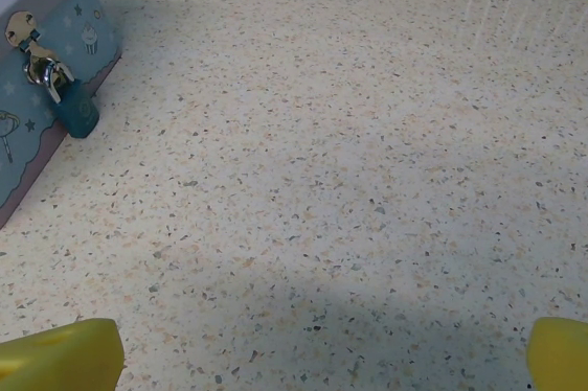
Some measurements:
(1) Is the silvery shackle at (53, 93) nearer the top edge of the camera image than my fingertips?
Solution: Yes
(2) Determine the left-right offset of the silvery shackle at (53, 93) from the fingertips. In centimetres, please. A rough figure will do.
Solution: 14 centimeters left
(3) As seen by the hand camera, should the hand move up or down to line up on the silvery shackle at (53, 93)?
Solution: Up
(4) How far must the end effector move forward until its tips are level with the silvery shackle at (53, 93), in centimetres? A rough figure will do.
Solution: About 15 centimeters
